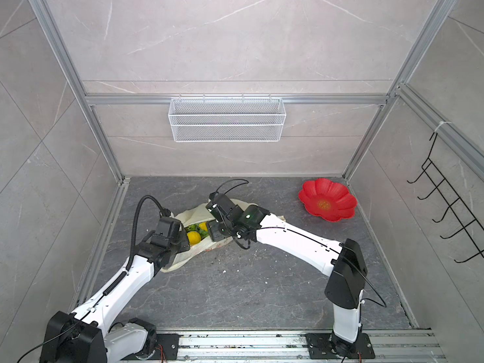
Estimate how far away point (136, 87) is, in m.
0.914
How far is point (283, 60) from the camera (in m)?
0.837
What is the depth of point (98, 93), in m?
0.928
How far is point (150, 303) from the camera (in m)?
0.837
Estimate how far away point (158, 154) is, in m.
1.161
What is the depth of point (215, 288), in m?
0.875
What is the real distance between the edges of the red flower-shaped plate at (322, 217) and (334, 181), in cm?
20.2
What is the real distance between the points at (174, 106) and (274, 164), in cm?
56.4
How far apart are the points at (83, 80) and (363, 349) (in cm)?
133.5
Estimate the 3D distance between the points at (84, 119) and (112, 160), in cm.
23.2
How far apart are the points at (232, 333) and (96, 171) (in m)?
0.840
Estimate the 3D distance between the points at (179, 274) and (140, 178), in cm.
56.2
